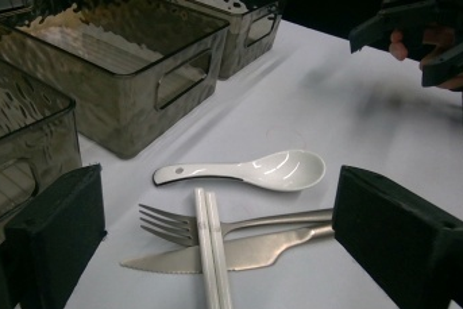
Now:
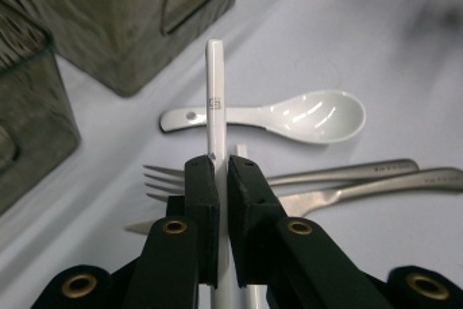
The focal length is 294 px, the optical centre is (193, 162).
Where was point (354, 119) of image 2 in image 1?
[316, 171]
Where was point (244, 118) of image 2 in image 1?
[224, 172]
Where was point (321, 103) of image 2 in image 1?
[288, 159]
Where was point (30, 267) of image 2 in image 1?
hidden
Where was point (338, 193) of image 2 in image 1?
[311, 232]
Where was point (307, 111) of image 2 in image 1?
[276, 166]
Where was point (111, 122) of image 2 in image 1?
[112, 178]
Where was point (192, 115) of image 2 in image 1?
[180, 170]
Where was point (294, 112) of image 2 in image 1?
[266, 167]
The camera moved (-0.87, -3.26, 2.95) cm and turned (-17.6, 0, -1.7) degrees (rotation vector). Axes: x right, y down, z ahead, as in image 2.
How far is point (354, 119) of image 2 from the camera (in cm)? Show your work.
Match in image 1: (316, 171)
Lens distortion: small
With the camera's turn undone = (316, 171) rotated by (17.6, 0, 1.7) degrees = (322, 82)
Disparity in y = 82 - 119 = -37 px
Pixels from centre = 82 - 162 = -80 px
Depth = (focal length × move down - pixels from centre × move ahead) / disparity = (294 × (-3.26) - (-80) × 2.95) / (-37) = (-958.44 - (-236)) / (-37) = -722.44 / (-37) = 19.5 cm
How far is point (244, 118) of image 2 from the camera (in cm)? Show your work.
Match in image 1: (224, 172)
Lens distortion: small
With the camera's turn undone = (224, 172) rotated by (17.6, 0, 1.7) degrees = (226, 81)
Disparity in y = 81 - 118 = -37 px
Pixels from centre = 81 - 162 = -81 px
Depth = (focal length × move down - pixels from centre × move ahead) / disparity = (294 × (-3.26) - (-81) × 2.95) / (-37) = (-958.44 - (-238.95)) / (-37) = -719.49 / (-37) = 19.4 cm
